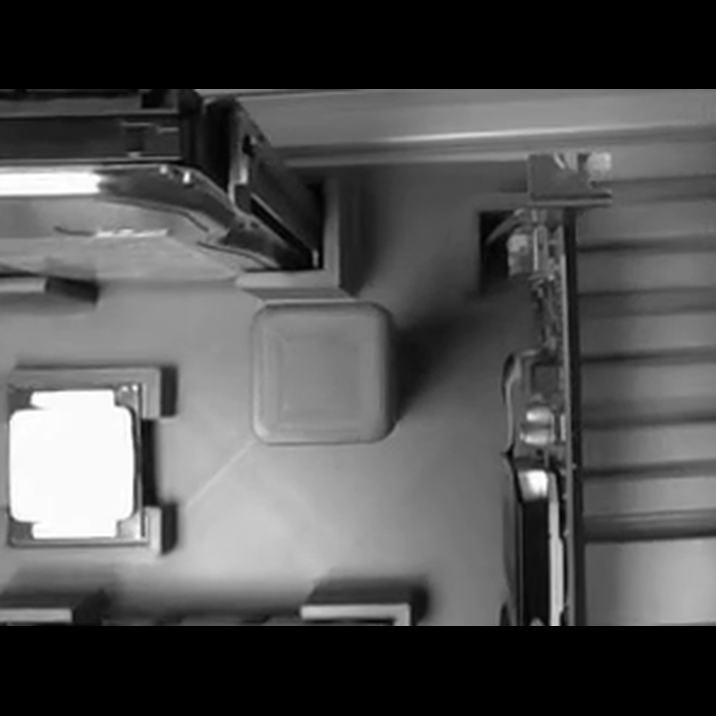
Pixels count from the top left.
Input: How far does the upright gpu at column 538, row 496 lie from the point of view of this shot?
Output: 10.0 inches
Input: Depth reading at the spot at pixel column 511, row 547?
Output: 10.2 inches
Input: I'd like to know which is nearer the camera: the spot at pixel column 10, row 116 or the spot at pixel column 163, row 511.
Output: The spot at pixel column 10, row 116
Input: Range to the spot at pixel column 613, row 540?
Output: 13.0 inches
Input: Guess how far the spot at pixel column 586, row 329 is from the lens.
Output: 13.2 inches
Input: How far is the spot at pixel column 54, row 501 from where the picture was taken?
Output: 13.2 inches
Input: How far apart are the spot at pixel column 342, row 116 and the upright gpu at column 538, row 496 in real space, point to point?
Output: 6.5 inches
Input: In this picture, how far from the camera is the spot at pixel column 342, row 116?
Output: 13.7 inches
